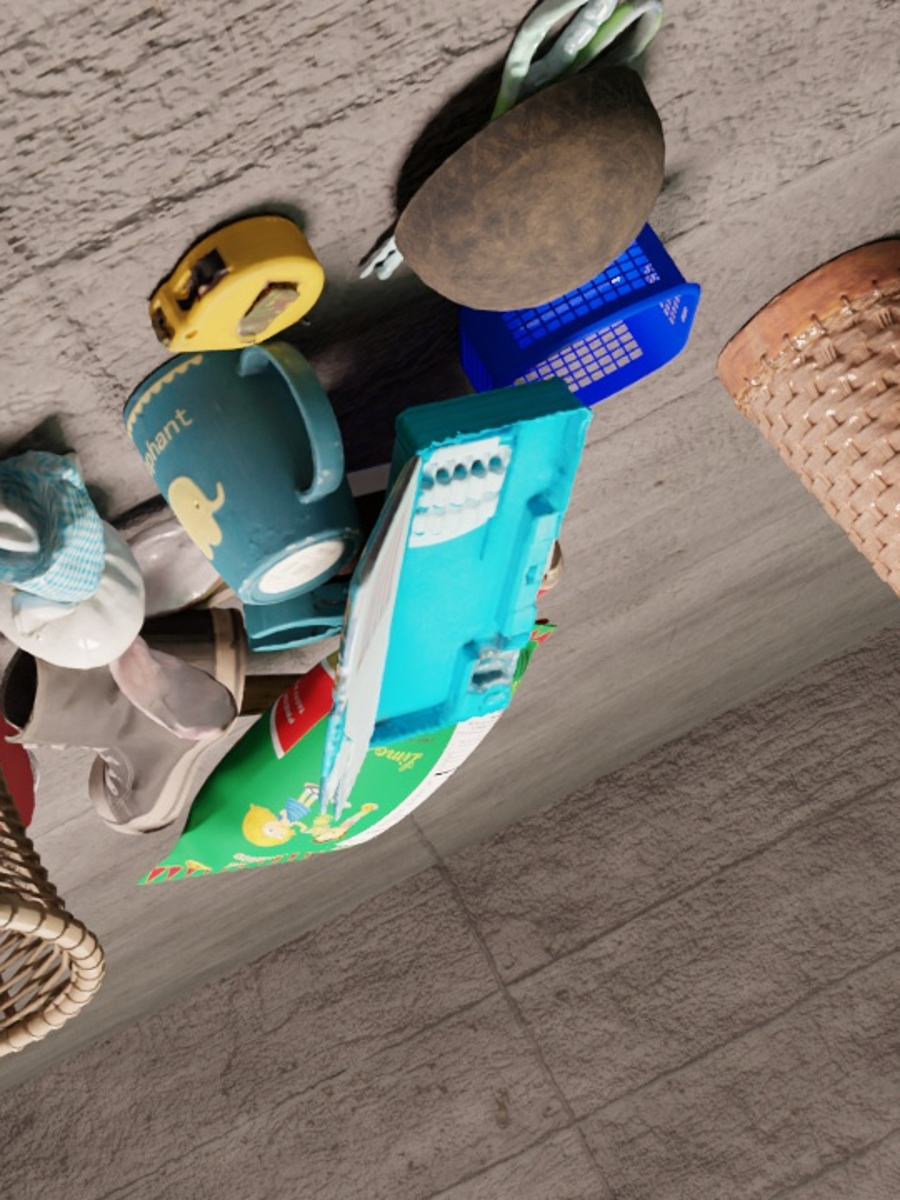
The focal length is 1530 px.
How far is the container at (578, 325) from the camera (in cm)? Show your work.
Endpoints: (471, 388), (698, 284)
Physical size ≈ 12.6 cm
Apparent size = √((698 - 471)² + (388 - 284)²) = 250 px
Depth = focal length · physical size / apparent size = 1530 · 12.6 / 250 = 77.1 cm
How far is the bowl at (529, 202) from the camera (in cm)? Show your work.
Endpoints: (416, 276), (661, 119)
Physical size ≈ 12.2 cm
Apparent size = √((661 - 416)² + (276 - 119)²) = 291 px
Depth = focal length · physical size / apparent size = 1530 · 12.2 / 291 = 64.1 cm
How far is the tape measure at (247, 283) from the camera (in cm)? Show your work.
Endpoints: (152, 328), (310, 243)
Physical size ≈ 7.3 cm
Apparent size = √((310 - 152)² + (328 - 243)²) = 179 px
Depth = focal length · physical size / apparent size = 1530 · 7.3 / 179 = 62.4 cm
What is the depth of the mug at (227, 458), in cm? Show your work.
Endpoints: (188, 353), (315, 589)
Physical size ≈ 12.0 cm
Apparent size = √((315 - 188)² + (589 - 353)²) = 268 px
Depth = focal length · physical size / apparent size = 1530 · 12.0 / 268 = 68.5 cm
